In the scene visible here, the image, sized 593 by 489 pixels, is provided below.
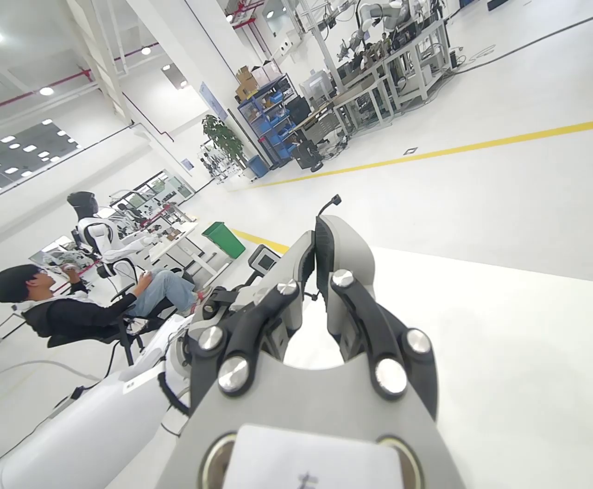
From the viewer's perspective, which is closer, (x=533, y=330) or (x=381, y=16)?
(x=533, y=330)

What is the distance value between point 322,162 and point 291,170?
0.955 metres

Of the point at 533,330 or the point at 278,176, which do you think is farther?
the point at 278,176

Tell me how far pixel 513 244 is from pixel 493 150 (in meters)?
0.970

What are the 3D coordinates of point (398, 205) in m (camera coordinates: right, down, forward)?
(0.705, -0.192, 1.723)

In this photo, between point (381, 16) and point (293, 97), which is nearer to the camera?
point (381, 16)

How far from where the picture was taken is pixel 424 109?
2960mm

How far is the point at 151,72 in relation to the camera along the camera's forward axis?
539.7 centimetres

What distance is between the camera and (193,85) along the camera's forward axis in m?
4.950

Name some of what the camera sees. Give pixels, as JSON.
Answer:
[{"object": "zip tie", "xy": [331, 203]}]

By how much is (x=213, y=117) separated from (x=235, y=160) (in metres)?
1.078

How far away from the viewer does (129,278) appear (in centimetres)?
209.7

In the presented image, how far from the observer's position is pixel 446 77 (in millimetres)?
3442

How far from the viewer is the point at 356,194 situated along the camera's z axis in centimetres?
226.2

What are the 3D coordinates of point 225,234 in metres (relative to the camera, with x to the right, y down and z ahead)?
(-1.062, 0.063, 2.462)

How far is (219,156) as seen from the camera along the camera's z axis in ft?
19.314

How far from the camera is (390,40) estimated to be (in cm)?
309.6

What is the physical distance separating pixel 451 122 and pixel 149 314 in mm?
3541
